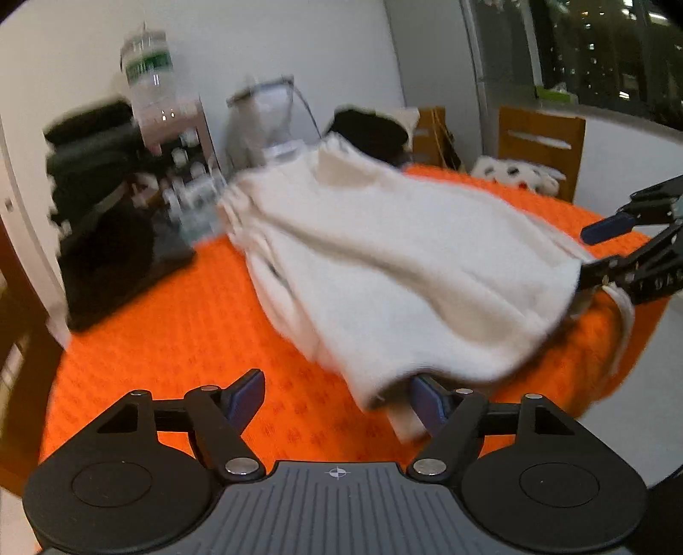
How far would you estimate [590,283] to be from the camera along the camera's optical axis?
196 mm

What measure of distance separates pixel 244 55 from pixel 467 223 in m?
1.29

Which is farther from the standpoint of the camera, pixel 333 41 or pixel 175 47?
pixel 333 41

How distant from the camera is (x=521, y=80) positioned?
3.805 ft

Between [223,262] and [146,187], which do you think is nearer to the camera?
[223,262]

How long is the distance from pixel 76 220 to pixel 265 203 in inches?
15.59

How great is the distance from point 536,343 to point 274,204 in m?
0.34

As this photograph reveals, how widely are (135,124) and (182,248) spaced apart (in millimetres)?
302

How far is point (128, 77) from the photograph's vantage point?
0.73m

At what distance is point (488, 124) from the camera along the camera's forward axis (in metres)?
1.16

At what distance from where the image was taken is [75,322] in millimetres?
352

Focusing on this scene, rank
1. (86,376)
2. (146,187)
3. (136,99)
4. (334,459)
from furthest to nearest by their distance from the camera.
1. (136,99)
2. (146,187)
3. (86,376)
4. (334,459)

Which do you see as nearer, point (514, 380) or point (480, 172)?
point (514, 380)

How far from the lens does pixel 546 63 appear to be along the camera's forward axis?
1.16 m

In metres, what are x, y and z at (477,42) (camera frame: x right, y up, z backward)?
(0.596, 1.095, -0.937)

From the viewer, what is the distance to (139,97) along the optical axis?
784 mm

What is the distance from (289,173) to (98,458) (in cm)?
50.3

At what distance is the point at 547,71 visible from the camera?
117.4cm

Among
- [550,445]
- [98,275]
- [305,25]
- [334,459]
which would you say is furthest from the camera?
[305,25]

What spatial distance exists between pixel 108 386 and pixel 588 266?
0.47 meters

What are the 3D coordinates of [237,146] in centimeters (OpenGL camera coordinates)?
(-39.1, 59.1, -110.3)

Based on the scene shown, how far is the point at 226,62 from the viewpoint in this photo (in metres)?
0.98

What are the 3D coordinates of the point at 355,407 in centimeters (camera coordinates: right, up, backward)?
(1.2, -7.4, -21.2)
